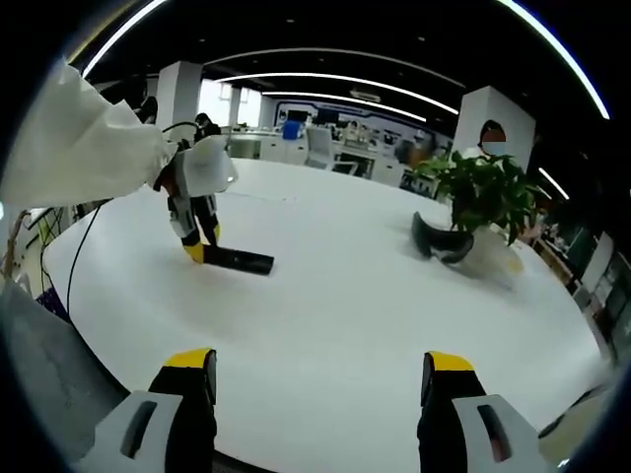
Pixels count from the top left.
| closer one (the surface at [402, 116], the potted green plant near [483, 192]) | The potted green plant near [483, 192] |
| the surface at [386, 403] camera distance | 178 millimeters |
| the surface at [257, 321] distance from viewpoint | 251 millimeters |
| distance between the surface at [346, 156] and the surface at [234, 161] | 1797 millimeters |
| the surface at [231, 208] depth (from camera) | 516 millimeters |
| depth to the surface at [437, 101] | 3163 millimeters |
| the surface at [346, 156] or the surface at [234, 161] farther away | The surface at [346, 156] |
